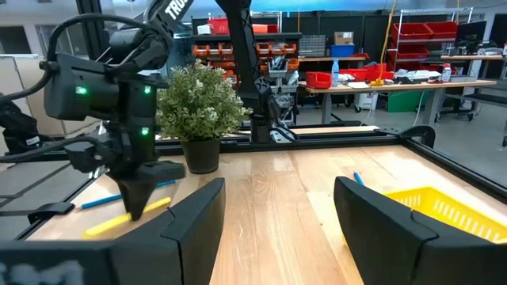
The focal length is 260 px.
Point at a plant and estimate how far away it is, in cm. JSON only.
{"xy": [201, 113], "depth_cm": 45.1}
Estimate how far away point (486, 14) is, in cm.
408.9
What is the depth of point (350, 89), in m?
2.25
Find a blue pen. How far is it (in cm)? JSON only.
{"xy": [356, 173], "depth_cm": 50.7}
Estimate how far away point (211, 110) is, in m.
0.45
